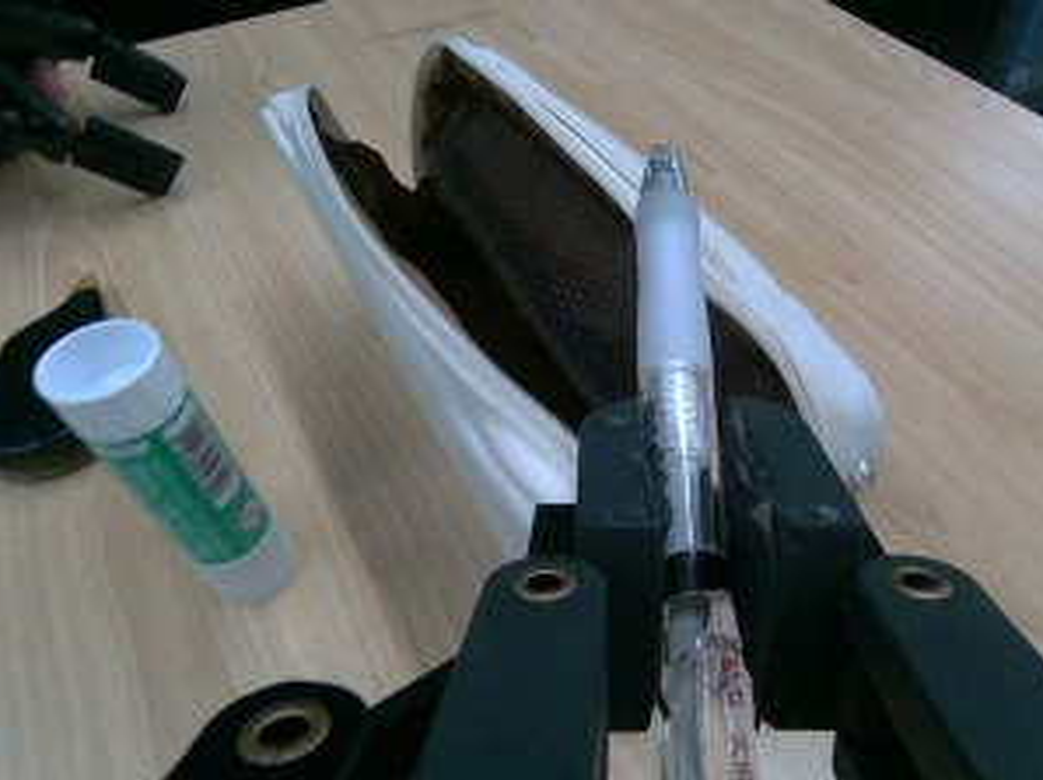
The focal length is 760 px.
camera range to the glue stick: 17 cm.
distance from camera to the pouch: 25 cm.
